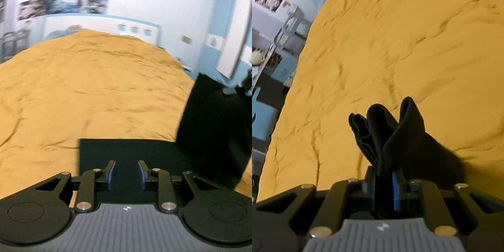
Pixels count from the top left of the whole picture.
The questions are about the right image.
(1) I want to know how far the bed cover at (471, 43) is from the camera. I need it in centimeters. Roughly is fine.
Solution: 41
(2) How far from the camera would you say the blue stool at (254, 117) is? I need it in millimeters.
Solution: 1870
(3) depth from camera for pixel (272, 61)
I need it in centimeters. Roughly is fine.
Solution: 193
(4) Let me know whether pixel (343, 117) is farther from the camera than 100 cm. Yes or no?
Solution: no
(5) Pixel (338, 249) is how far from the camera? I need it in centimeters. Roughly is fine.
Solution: 5
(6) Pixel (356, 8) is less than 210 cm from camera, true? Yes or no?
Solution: yes
